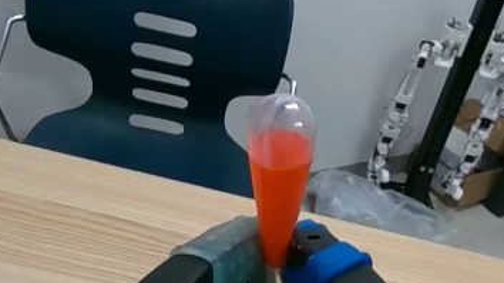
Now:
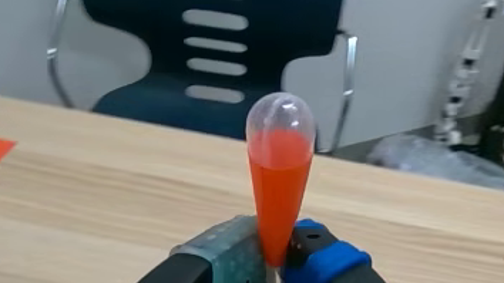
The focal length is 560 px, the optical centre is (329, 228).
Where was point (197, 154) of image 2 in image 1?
[149, 195]
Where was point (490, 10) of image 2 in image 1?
[421, 60]
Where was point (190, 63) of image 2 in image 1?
[135, 93]
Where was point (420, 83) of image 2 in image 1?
[354, 122]
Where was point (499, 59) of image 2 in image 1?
[427, 105]
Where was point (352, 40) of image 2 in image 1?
[293, 83]
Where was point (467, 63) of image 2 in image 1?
[399, 107]
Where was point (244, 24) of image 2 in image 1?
[189, 61]
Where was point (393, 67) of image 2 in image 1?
[329, 106]
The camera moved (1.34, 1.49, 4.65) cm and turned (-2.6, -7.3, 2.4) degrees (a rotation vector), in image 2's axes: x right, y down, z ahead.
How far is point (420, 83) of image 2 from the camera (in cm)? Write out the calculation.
Match in image 1: (354, 122)
Lens distortion: small
Corrected for the turn = (354, 122) rotated by (2.6, 7.3, -2.4) degrees = (422, 91)
Disparity in y = 91 - 83 = 8 px, too small to triangulate
Estimated depth ≈ 168.1 cm
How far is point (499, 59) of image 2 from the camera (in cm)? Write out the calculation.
Match in image 1: (427, 105)
Lens distortion: small
Corrected for the turn = (427, 105) rotated by (2.6, 7.3, -2.4) degrees = (498, 68)
Disparity in y = 68 - 59 = 9 px, too small to triangulate
Estimated depth ≈ 168.6 cm
